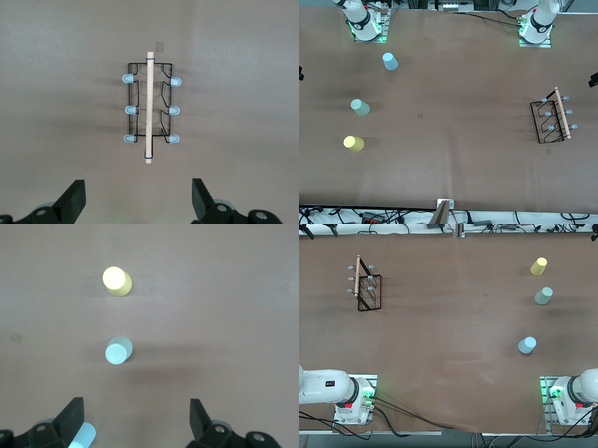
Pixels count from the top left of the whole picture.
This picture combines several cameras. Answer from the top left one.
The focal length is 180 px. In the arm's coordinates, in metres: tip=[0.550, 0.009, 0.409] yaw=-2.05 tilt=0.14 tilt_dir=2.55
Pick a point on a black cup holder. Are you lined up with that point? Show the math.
Black cup holder: at (169, 97)
Spot straight below the gripper: (148, 115)
Offset right in the image ≈ 0.062 m
Offset up in the image ≈ 0.019 m
Image right, in the arm's axes = (cos(yaw), sin(yaw)) = (cos(-2.05), sin(-2.05)) = (-0.461, -0.887)
Image up, in the arm's axes = (-sin(yaw), cos(yaw)) = (0.887, -0.461)
Move = offset right * image right + offset up * image up = 0.062 * (-0.461, -0.887) + 0.019 * (0.887, -0.461) = (-0.012, -0.064) m
Target = tip + move = (0.550, 0.009) + (-0.012, -0.064) = (0.538, -0.055) m
Length of the move = sqrt((-0.012)^2 + (-0.064)^2) = 0.065 m
Lined up (within 0.02 m)? 0.065 >= 0.02, so no
